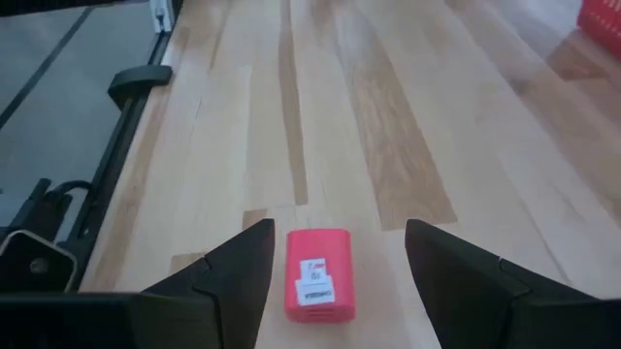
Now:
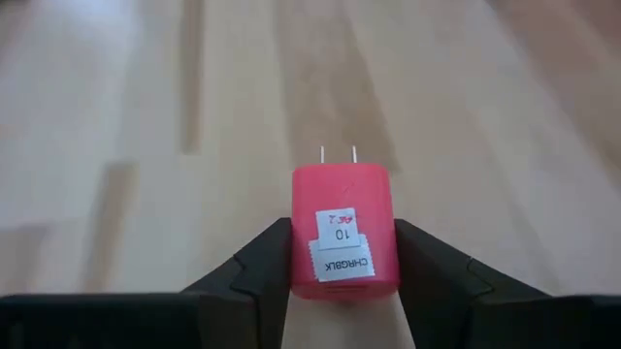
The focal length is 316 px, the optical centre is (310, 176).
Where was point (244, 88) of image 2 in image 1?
[335, 158]
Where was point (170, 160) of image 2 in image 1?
[289, 210]
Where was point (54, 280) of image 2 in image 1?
hidden
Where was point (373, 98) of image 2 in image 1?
[432, 167]
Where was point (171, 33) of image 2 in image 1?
[275, 114]
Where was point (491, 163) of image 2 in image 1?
[525, 217]
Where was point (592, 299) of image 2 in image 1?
on the gripper
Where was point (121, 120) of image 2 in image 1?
[249, 180]
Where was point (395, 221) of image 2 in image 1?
on the gripper
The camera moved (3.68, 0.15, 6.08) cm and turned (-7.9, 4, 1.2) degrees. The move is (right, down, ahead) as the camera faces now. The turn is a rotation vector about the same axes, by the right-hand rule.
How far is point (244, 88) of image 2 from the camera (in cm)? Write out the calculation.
Match in image 1: (335, 158)
Lens distortion: small
Corrected for the turn = (335, 158) rotated by (7.9, -4, -1.2) degrees = (312, 113)
Shift in x = 312 - 244 = 68 px
Pixels from centre = 312 - 310 = 2 px
Depth = (focal length * move right - pixels from centre * move ahead) / shift = (316 * 3.68 - 2 * 6.08) / 68 = (1162.88 - 12.16) / 68 = 1150.72 / 68 = 16.9 cm
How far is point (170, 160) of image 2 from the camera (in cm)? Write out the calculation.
Match in image 1: (289, 210)
Lens distortion: small
Corrected for the turn = (289, 210) rotated by (7.9, -4, -1.2) degrees = (267, 167)
Shift in x = 267 - 170 = 97 px
Pixels from centre = 267 - 310 = -43 px
Depth = (focal length * move right - pixels from centre * move ahead) / shift = (316 * 3.68 - (-43) * 6.08) / 97 = (1162.88 - (-261.44)) / 97 = 1424.32 / 97 = 14.7 cm
